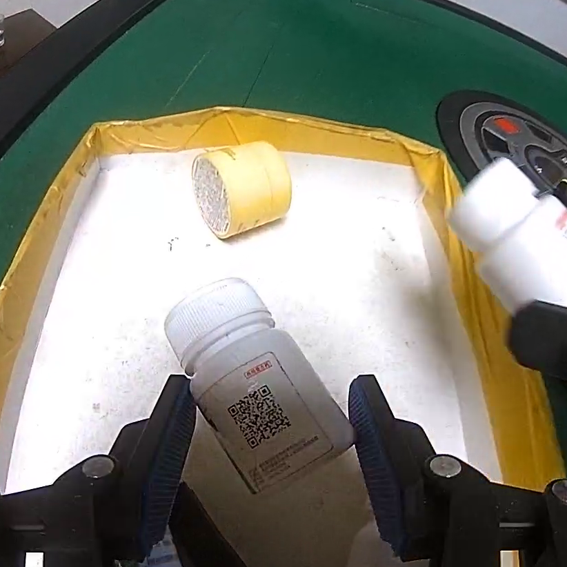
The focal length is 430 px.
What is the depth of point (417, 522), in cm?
6.6
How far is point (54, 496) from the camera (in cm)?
6.6
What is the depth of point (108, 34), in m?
0.300
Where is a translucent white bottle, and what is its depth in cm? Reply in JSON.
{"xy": [274, 417], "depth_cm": 9.8}
